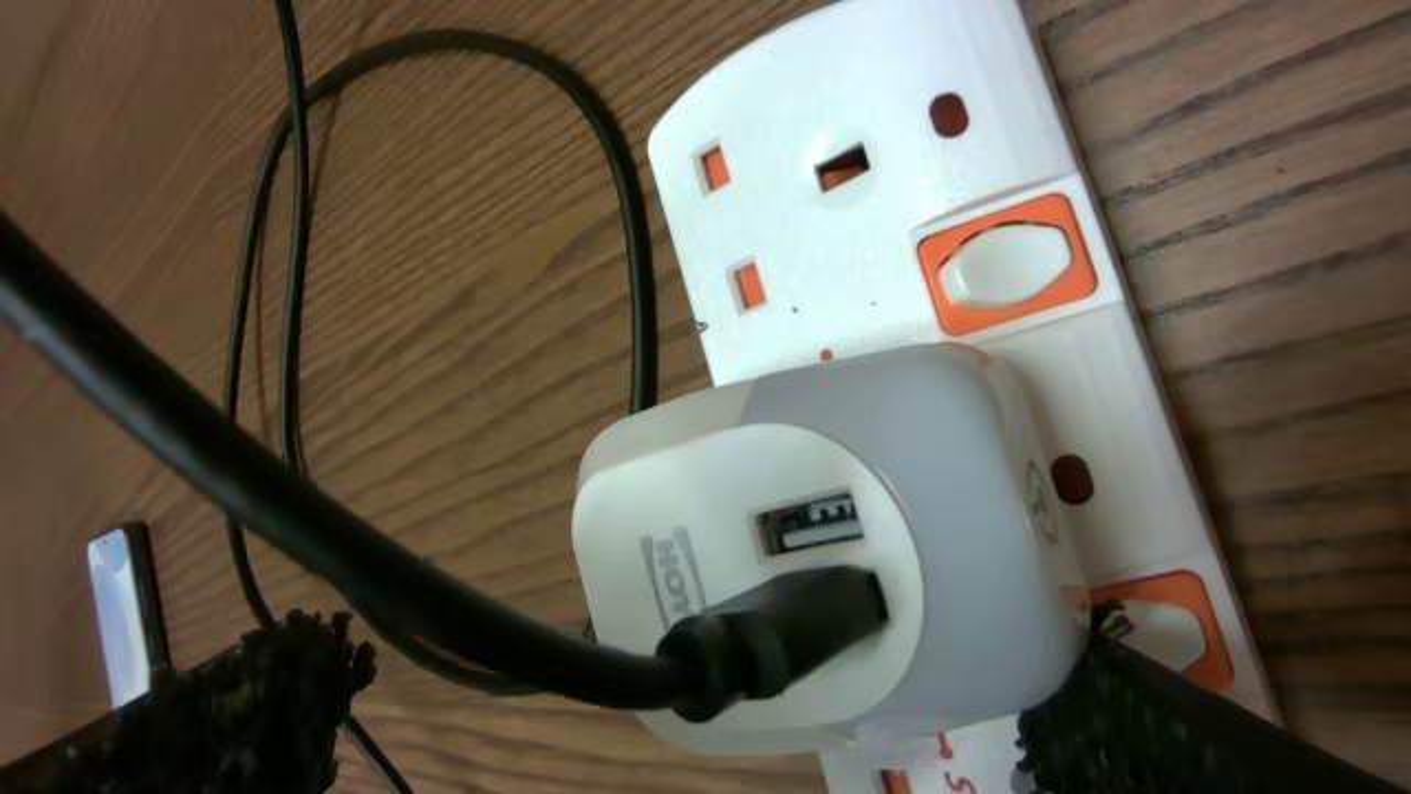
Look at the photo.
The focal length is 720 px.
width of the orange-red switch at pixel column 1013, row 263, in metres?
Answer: 0.021 metres
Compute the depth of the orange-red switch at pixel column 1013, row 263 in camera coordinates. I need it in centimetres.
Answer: 10.1 centimetres
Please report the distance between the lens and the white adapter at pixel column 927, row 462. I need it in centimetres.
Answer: 7.7 centimetres
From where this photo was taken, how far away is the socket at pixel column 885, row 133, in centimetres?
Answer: 10.8 centimetres
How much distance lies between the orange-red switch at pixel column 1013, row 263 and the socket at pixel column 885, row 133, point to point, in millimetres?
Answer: 27 millimetres
